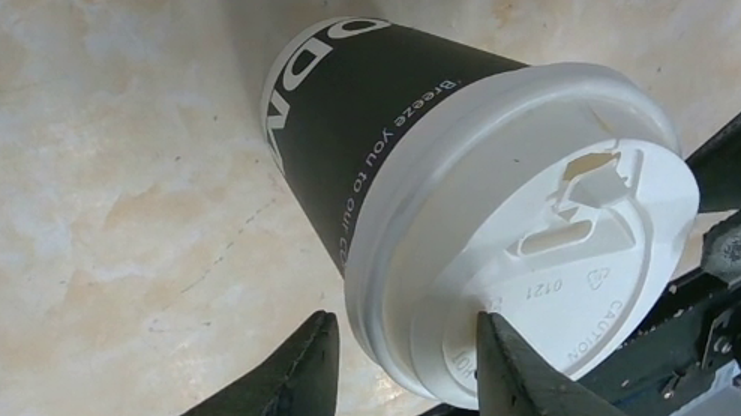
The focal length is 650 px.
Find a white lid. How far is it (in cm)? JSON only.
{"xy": [533, 201], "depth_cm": 12.5}
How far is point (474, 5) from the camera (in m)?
0.242
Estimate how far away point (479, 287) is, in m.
0.134
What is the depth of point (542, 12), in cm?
26.0
